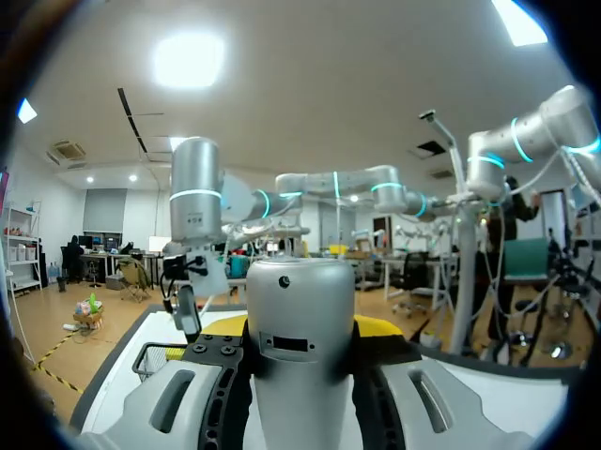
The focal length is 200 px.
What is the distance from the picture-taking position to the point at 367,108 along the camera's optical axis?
201.1cm

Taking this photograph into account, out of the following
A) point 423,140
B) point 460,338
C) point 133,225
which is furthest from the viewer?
point 133,225

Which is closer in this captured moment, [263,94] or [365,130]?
[263,94]

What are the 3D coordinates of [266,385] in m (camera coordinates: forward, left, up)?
(0.073, 0.019, -0.074)

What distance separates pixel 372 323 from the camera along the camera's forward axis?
0.293 feet

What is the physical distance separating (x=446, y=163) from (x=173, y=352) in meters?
4.568

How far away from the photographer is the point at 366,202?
545.4cm

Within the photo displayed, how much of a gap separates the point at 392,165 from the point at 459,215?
326.5 cm

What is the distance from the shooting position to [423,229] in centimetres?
327.2

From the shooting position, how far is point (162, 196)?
4.019 meters

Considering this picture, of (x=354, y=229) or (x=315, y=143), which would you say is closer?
(x=315, y=143)

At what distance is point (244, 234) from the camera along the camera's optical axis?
1.649 m

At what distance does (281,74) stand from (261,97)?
1.464 ft

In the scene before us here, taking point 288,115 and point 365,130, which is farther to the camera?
point 365,130

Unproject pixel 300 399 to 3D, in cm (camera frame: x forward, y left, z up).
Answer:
(6.7, 0.2, -7.7)

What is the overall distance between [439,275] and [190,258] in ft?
10.066

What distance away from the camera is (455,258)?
3.127m

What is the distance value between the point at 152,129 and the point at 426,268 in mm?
4562

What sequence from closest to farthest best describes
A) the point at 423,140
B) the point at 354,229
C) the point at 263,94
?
the point at 263,94
the point at 423,140
the point at 354,229

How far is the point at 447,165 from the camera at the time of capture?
3.232m

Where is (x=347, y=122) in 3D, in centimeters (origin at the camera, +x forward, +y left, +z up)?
(235.7, -57.5, 148.6)

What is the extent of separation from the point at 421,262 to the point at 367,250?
1.847 metres

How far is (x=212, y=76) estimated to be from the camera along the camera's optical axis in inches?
52.46
